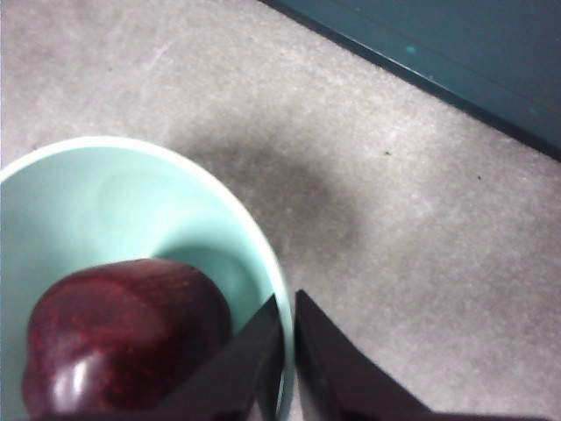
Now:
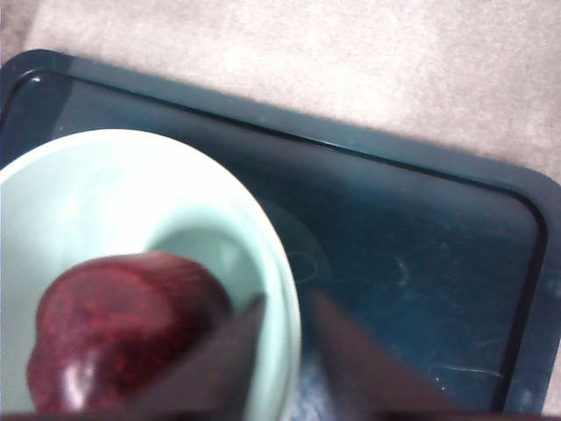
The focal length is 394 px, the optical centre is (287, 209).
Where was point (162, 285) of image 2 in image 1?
moved
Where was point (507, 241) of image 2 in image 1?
out of view
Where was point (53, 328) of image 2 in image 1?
moved
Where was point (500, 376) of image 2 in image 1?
out of view
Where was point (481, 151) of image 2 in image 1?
out of view
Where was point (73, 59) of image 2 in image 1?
out of view
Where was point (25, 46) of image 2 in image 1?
out of view
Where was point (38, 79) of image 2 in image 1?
out of view
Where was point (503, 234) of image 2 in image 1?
out of view
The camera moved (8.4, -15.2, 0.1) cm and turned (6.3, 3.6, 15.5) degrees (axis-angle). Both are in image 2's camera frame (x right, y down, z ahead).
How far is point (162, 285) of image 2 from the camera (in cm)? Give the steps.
Match in image 1: it moved, so can't triangulate
Depth ≈ 11.9 cm
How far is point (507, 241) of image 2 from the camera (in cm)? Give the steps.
Match in image 1: out of view, so can't triangulate
Depth ≈ 14.6 cm
